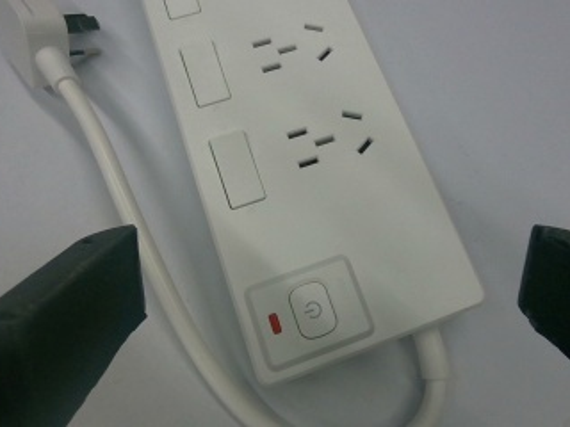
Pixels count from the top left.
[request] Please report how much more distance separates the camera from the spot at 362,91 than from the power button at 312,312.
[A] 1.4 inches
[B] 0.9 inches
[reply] B
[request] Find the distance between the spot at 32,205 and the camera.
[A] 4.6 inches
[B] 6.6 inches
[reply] B
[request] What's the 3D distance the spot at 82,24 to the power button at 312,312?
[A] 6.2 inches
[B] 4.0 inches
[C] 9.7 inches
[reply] A
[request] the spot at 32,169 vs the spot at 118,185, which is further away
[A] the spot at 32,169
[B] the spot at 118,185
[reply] A
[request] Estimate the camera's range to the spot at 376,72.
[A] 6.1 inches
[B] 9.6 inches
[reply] A
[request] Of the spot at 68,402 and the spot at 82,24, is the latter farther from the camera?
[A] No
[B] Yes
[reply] B
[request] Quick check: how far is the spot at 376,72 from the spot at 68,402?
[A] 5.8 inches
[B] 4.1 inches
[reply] A
